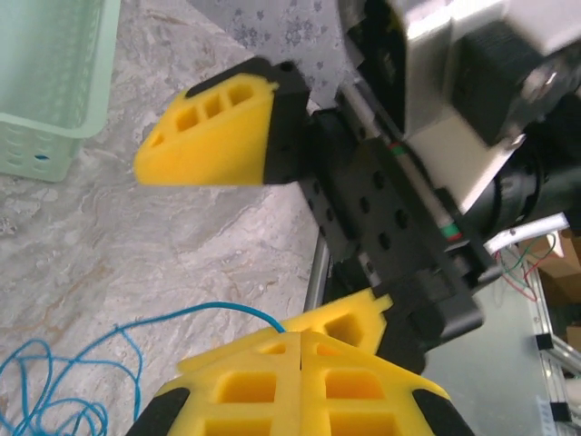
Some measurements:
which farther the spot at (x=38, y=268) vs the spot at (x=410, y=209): spot at (x=38, y=268)
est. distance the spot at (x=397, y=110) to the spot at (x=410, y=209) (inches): 1.2
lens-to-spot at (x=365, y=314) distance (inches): 4.0
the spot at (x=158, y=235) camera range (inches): 12.2
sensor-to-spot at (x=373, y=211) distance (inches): 5.1
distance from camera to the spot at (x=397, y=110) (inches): 4.1
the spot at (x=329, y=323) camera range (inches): 4.0
